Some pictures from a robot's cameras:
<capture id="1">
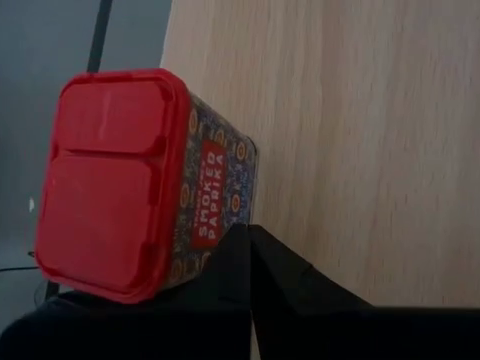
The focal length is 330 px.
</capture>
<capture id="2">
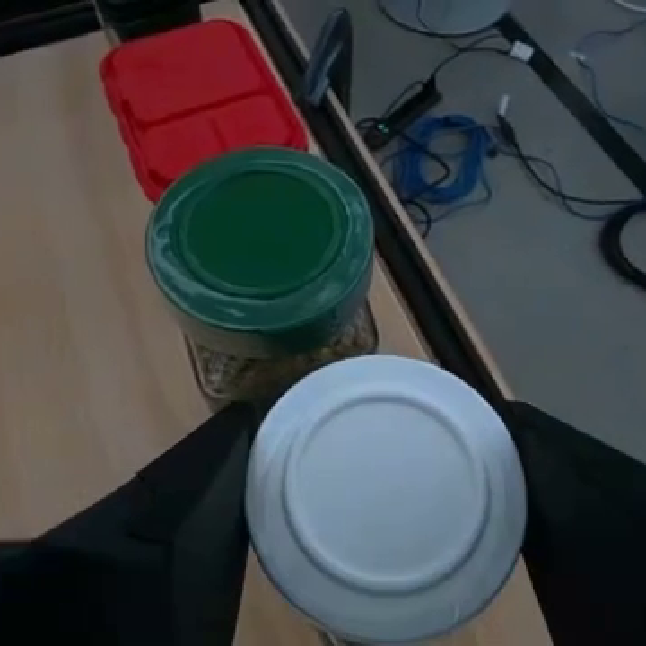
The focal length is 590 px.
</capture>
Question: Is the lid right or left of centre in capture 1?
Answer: left

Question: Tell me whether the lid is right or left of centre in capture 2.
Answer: left

